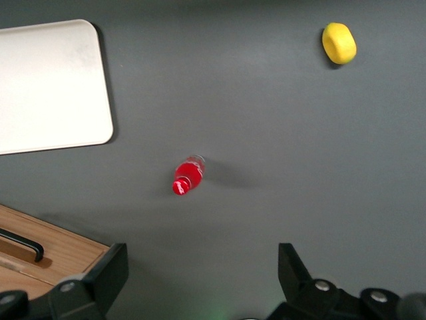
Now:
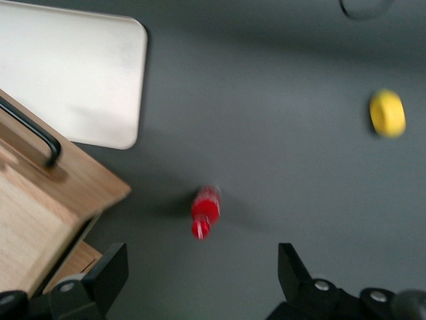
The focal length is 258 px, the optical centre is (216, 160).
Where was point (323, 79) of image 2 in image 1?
[270, 27]
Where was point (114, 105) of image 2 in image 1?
[86, 104]
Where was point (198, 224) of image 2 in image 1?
[178, 183]
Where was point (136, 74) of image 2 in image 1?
[98, 70]
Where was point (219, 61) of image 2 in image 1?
[170, 37]
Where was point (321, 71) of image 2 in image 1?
[266, 20]
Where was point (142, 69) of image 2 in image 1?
[102, 64]
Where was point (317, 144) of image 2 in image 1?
[281, 90]
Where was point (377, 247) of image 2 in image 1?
[365, 174]
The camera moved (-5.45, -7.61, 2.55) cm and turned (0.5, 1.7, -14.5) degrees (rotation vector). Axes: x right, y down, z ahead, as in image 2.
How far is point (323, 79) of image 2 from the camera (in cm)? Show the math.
Same point in image 1: (270, 27)
Lens distortion: small
Without the rotation = (270, 27) rotated by (-0.5, -1.7, 14.5) degrees = (293, 47)
Shift in y = 47 - 79 = -32 px
Pixels from centre = 47 - 160 = -113 px
Depth = (focal length * move down - pixels from centre * move ahead) / shift = (258 * (-7.61) - (-113) * 2.55) / (-32) = (-1963.38 - (-288.15)) / (-32) = -1675.23 / (-32) = 52.4 cm
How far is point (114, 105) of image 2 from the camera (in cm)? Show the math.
Same point in image 1: (86, 104)
Lens distortion: small
Without the rotation = (86, 104) rotated by (-0.5, -1.7, 14.5) degrees = (95, 73)
Shift in y = 73 - 105 = -32 px
Pixels from centre = 73 - 160 = -87 px
Depth = (focal length * move down - pixels from centre * move ahead) / shift = (258 * (-7.61) - (-87) * 2.55) / (-32) = (-1963.38 - (-221.85)) / (-32) = -1741.53 / (-32) = 54.4 cm
